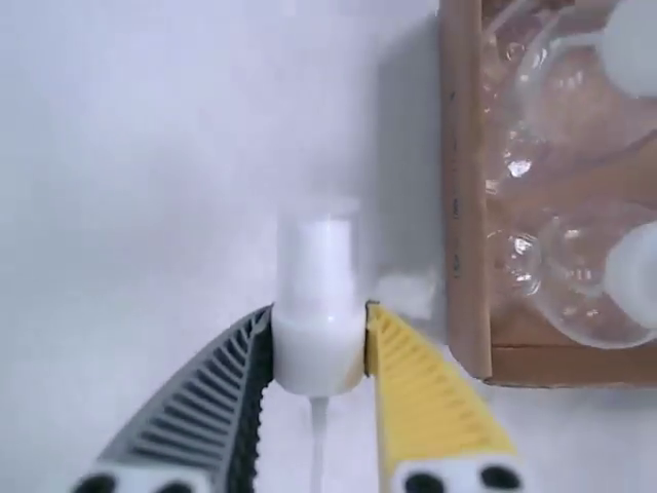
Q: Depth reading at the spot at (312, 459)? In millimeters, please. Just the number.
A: 203
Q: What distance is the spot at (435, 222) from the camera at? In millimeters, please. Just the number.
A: 202
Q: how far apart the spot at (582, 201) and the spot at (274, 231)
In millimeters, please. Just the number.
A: 133
